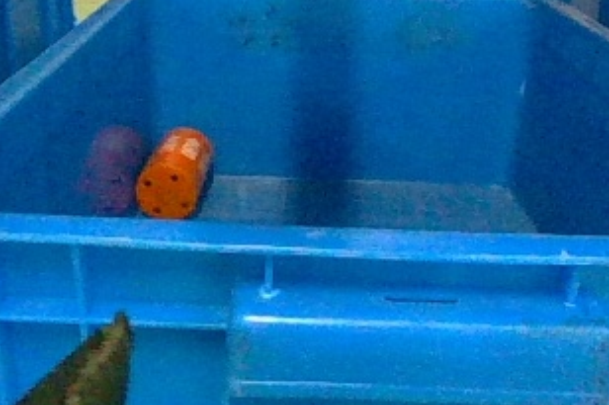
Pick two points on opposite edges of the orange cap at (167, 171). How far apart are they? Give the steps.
Actual span ≈ 4.3 cm
Opposite edges: (146, 165), (205, 183)
Span in the image = √((205 - 146)² + (183 - 165)²) = 62 px
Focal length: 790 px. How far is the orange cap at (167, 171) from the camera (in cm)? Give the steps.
Distance = focal length × actual span / span in the image = 790 × 4.3 / 62 = 54.8 cm
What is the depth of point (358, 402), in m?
0.24
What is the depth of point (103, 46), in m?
0.47
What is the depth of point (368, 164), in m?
0.64
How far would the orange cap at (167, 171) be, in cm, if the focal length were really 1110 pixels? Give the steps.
Distance = focal length × actual span / span in the image = 1110 × 4.3 / 62 = 77.0 cm
